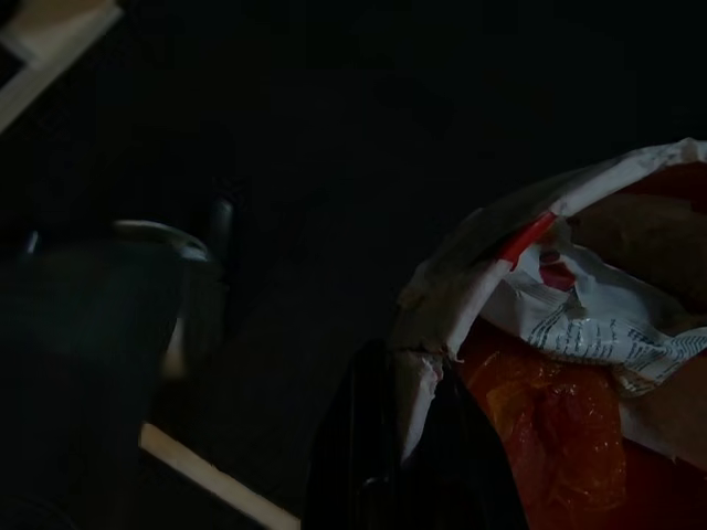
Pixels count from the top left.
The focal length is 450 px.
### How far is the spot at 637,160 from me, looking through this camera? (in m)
0.083 m

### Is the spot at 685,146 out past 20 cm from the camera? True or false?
false

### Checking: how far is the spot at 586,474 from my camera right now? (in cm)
14.4 cm

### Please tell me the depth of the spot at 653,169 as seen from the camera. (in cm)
8.6 cm

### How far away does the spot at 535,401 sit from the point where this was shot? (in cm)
13.9 cm

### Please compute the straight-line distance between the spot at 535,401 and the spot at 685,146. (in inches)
3.3 in

